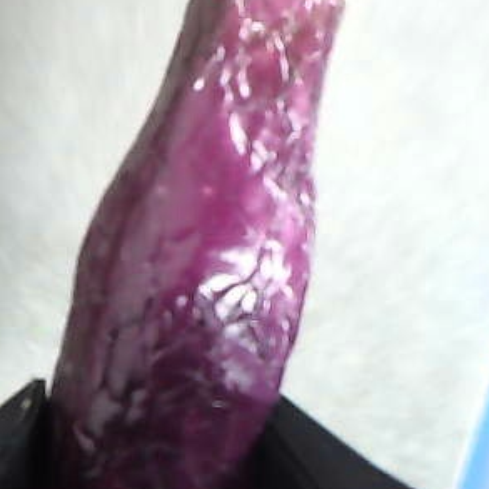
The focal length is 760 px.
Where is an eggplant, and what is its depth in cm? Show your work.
Position in the image: (206, 249)
Edges: (89, 225), (308, 270)
Span in the image = sqrt((308 - 89)^2 + (270 - 225)^2) = 224 px
Real span: about 3.1 cm
Depth = focal length * real span / span in the image = 760 * 3.1 / 224 = 10.5 cm
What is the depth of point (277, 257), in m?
0.099
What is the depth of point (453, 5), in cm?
28.8
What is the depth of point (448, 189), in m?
0.286
